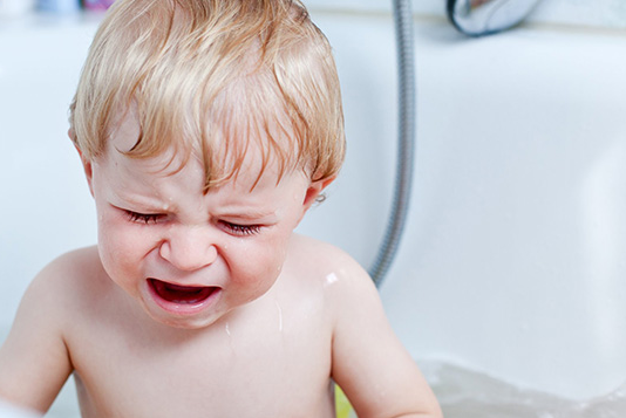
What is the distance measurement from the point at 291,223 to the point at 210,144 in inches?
4.0

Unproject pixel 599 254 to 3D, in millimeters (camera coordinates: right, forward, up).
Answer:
(293, 945, -47)

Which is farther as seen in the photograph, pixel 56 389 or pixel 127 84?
pixel 56 389

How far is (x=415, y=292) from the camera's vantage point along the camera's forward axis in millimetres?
1106

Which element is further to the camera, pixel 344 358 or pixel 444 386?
pixel 444 386

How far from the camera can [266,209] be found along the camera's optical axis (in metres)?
0.62

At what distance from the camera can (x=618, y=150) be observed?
3.09 feet

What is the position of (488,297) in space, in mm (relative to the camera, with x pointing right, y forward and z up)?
(198, 1036, -101)

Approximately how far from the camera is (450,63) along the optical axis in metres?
1.07

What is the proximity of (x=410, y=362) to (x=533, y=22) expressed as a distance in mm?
509

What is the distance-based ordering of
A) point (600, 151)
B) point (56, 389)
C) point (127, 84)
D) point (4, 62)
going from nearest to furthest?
point (127, 84)
point (56, 389)
point (600, 151)
point (4, 62)

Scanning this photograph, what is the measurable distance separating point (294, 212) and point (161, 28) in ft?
0.51

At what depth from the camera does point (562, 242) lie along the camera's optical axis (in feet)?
3.21

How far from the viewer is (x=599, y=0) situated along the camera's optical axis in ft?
3.48

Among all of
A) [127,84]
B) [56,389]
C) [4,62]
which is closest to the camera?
[127,84]

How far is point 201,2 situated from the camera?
637 mm

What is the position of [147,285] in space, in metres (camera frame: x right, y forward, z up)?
(-0.12, 0.63, -0.05)

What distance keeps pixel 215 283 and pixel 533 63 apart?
1.77 feet

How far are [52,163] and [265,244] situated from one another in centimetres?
62

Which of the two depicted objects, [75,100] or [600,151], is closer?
[75,100]

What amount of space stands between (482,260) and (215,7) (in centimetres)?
53

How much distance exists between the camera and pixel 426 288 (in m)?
1.10

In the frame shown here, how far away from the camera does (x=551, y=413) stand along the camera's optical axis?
94 cm
